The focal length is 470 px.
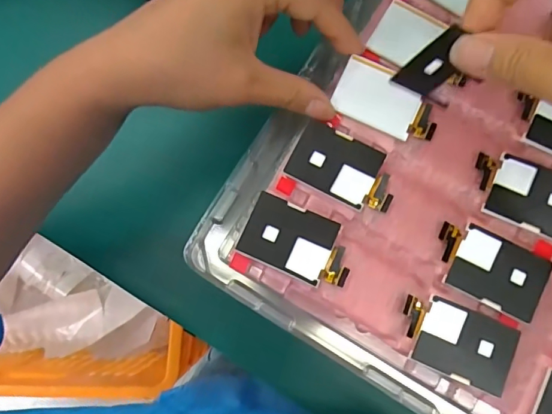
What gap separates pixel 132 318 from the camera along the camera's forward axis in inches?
31.87

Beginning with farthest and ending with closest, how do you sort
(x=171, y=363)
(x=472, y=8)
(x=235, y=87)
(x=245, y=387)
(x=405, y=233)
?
(x=171, y=363) > (x=245, y=387) > (x=405, y=233) > (x=235, y=87) > (x=472, y=8)

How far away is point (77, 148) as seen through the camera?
24.2 cm

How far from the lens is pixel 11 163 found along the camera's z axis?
0.225 meters

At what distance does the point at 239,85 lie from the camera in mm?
225

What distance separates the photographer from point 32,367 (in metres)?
0.753

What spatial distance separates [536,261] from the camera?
9.41 inches

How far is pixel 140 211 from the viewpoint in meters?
0.357

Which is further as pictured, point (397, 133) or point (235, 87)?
point (397, 133)

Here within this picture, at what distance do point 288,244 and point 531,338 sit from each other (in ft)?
0.442

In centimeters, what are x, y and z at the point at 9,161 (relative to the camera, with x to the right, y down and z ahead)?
(-12.8, -2.2, 22.4)

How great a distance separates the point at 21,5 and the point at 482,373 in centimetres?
45.4

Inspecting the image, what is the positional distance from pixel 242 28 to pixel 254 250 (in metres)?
0.109

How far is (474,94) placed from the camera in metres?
0.261

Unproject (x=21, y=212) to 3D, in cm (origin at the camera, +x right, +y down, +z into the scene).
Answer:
(-13.8, 0.3, 25.2)

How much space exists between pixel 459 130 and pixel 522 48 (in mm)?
83

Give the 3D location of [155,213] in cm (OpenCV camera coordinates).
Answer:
(-9.4, 0.5, 36.2)

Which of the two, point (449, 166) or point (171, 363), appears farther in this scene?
point (171, 363)

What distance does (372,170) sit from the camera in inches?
9.78

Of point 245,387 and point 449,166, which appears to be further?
point 245,387

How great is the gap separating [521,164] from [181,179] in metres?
0.243

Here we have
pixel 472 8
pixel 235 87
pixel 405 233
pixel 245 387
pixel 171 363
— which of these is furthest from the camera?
pixel 171 363

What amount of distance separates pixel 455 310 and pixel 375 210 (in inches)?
2.55
